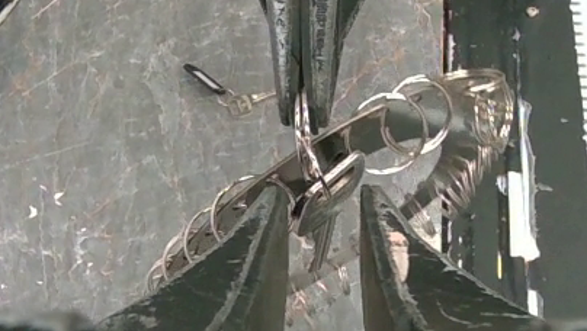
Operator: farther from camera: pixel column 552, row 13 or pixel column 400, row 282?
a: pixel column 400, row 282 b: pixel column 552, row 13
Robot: b
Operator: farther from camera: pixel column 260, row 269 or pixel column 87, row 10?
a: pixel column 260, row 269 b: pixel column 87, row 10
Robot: b
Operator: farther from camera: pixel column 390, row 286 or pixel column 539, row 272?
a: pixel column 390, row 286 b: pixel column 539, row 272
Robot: b
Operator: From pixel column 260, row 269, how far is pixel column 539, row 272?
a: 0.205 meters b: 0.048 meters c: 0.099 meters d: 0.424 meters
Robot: d
